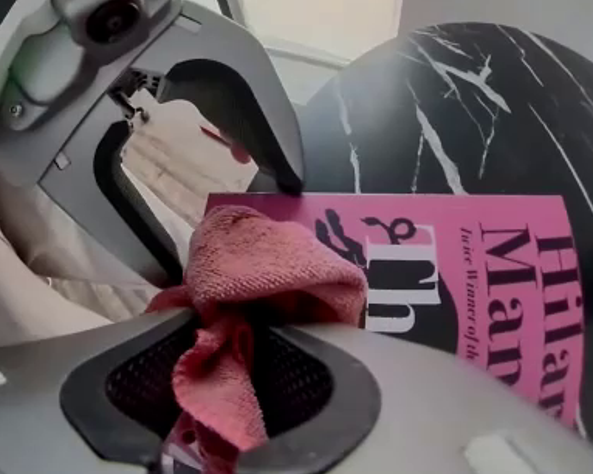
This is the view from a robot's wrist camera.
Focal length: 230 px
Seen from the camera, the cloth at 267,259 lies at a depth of 9.8 cm.
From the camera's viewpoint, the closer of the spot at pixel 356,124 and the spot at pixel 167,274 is the spot at pixel 167,274.
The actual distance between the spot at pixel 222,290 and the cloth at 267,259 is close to 2.2 cm.
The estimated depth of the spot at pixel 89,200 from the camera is 7.1 cm.
